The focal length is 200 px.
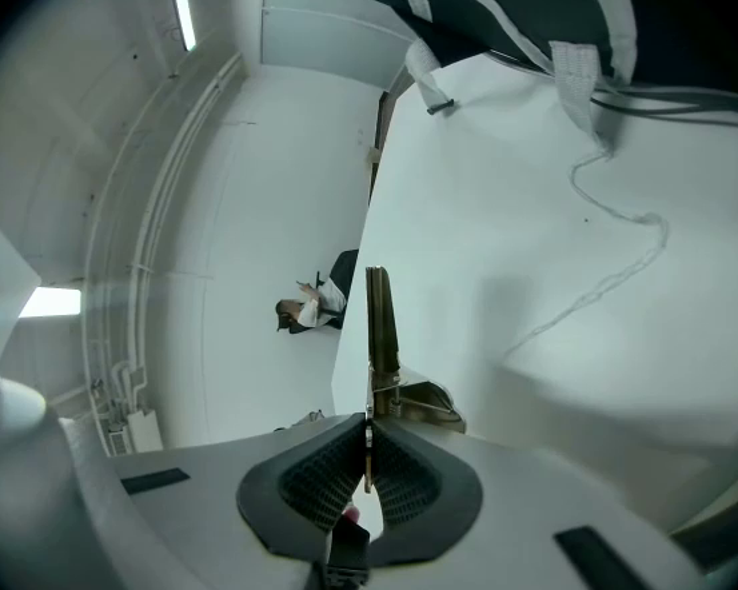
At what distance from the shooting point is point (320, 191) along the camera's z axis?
8.600 feet

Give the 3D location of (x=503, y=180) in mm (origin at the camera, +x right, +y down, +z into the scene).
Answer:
(108, -94, 135)

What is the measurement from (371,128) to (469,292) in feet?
13.182

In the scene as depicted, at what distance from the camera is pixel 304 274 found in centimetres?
245.9

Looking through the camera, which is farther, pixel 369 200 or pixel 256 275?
pixel 369 200

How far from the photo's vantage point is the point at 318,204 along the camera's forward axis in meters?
2.592

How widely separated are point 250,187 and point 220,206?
454 mm

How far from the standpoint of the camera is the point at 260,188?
2.359 meters

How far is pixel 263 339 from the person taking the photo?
2.225 metres

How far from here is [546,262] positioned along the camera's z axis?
101 mm

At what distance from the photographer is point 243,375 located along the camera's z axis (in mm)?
2097

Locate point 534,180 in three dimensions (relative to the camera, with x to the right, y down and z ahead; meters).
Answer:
(0.115, -0.082, 0.109)

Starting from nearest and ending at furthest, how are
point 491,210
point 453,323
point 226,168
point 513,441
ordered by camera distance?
point 513,441
point 491,210
point 453,323
point 226,168

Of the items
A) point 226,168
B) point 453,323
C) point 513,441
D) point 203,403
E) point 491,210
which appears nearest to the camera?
point 513,441

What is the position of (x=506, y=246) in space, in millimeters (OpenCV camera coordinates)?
(102, -38, 133)

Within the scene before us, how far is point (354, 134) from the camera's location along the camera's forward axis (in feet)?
9.378

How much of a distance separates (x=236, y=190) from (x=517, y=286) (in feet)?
10.310

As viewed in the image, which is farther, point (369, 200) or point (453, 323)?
point (369, 200)

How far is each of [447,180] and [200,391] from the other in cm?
304.5

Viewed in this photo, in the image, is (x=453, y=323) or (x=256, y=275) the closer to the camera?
(x=453, y=323)

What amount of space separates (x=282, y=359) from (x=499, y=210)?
257.2 cm

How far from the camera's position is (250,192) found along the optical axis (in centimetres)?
230.9

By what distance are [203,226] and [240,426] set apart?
8.525 ft
